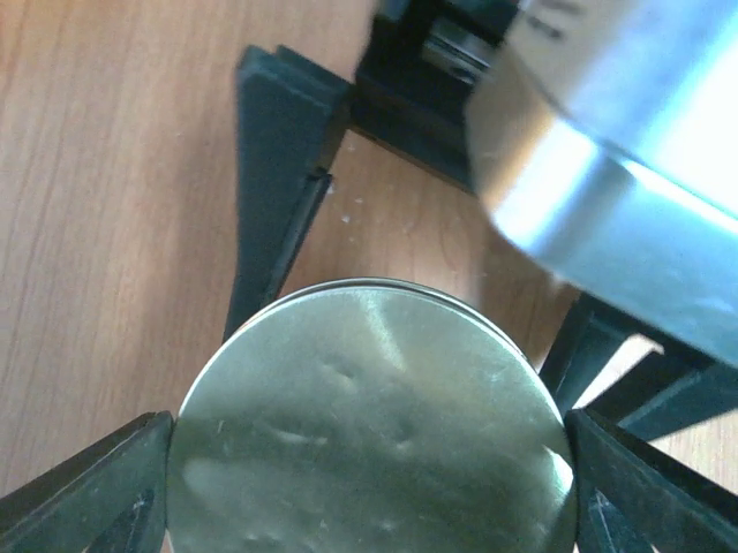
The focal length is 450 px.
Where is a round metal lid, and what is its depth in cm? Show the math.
Location: (367, 417)
Edges: (180, 416), (558, 416)
Apparent span = 558 - 180 = 378 px
Real span ≈ 7.5 cm
Distance from the camera = focal length · real span / apparent span = 450 · 7.5 / 378 = 8.9 cm
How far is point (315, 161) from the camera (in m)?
0.090
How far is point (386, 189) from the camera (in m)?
0.162
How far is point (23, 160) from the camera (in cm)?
15.3
